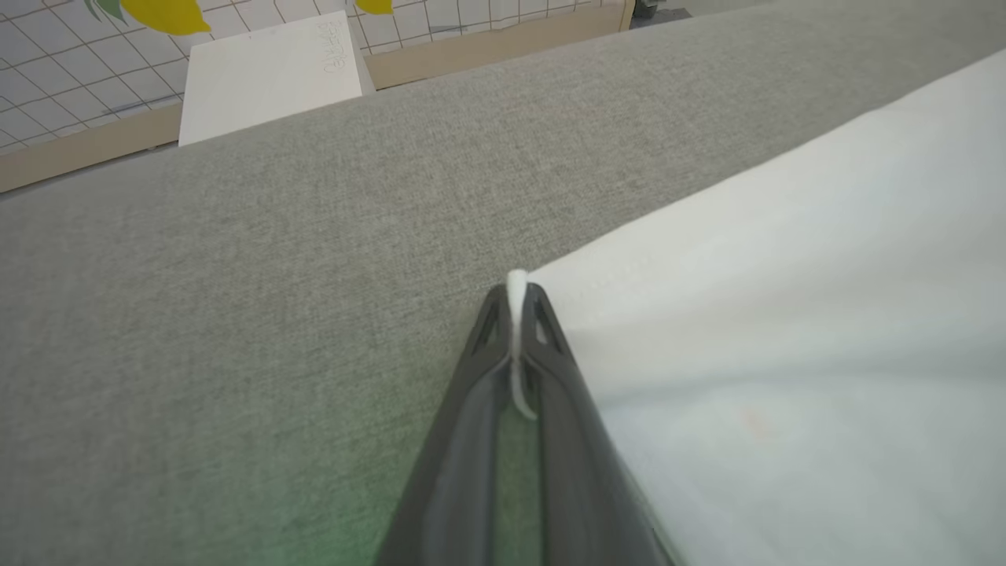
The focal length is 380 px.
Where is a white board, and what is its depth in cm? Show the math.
Location: (267, 71)
Edges: (184, 97), (359, 48)
Size in the image = √((359 − 184)² + (97 − 48)²) = 182 px
Real size ≈ 22.3 cm
Distance = focal length × real size / size in the image = 380 × 22.3 / 182 = 46.6 cm
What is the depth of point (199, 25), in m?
0.49
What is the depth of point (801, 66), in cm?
12.6
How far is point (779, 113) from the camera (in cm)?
11.7
